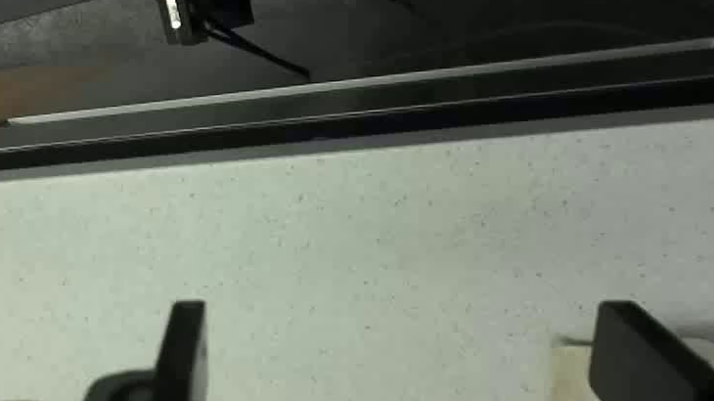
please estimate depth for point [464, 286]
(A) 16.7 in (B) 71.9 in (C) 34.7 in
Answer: (A) 16.7 in
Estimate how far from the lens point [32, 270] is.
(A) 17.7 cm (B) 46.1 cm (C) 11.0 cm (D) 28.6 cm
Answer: (B) 46.1 cm
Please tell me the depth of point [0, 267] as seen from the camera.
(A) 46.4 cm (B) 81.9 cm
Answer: (A) 46.4 cm
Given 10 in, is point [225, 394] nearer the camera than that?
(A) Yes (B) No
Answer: (B) No
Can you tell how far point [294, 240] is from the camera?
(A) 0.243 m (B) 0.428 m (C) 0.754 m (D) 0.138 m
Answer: (B) 0.428 m
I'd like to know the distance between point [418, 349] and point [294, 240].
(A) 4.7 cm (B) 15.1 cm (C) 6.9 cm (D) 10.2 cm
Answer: (D) 10.2 cm
